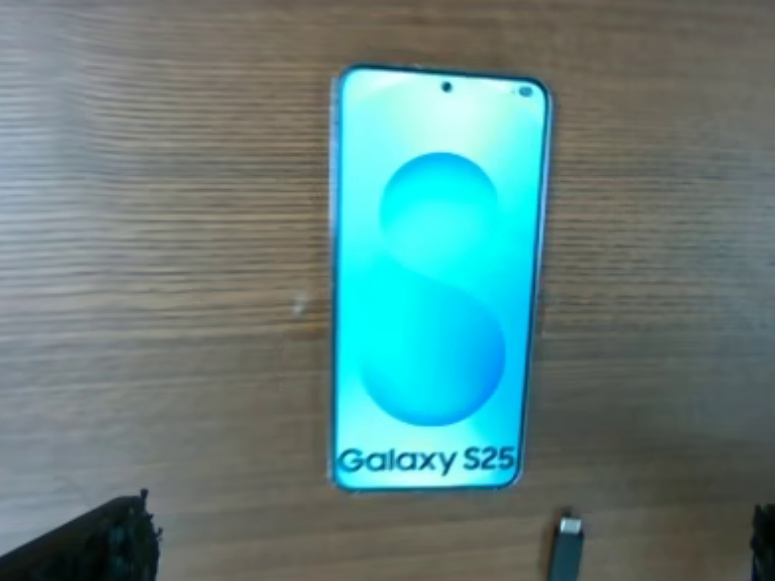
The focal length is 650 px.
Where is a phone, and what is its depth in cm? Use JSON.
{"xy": [441, 131], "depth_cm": 20.9}
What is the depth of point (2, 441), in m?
0.212
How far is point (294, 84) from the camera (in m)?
0.206
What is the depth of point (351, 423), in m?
0.225
